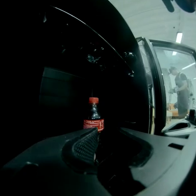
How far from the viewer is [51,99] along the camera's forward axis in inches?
10.43

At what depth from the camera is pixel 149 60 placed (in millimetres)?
187

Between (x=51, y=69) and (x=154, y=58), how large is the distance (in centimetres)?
45.1

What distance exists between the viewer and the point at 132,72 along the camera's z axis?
0.23m

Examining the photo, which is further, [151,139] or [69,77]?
[69,77]

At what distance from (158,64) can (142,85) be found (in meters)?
0.11

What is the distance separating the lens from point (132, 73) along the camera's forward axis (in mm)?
231

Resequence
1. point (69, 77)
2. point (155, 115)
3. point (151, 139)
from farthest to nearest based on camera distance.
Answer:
1. point (69, 77)
2. point (155, 115)
3. point (151, 139)

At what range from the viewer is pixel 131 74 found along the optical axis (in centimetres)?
23.6

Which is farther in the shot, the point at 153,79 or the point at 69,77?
the point at 69,77

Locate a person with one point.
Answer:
(181, 88)

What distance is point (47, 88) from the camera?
0.25 metres

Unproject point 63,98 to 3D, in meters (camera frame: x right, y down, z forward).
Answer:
(-0.175, 0.006, 0.300)

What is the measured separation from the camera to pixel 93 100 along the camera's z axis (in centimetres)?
18.2

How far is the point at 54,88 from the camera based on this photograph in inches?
10.66

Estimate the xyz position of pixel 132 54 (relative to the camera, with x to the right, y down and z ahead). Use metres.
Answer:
(0.150, -0.192, 0.217)

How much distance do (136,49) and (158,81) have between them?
18.0cm

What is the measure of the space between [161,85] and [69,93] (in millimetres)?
404
